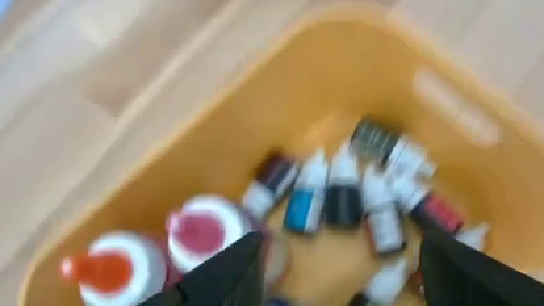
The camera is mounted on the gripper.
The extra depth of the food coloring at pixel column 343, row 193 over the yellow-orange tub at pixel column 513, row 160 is five centimetres.
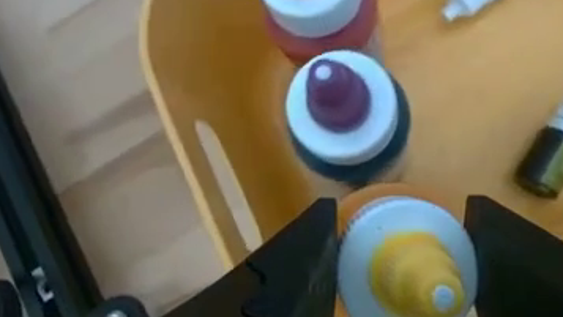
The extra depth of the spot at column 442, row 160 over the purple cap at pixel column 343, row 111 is nine centimetres.
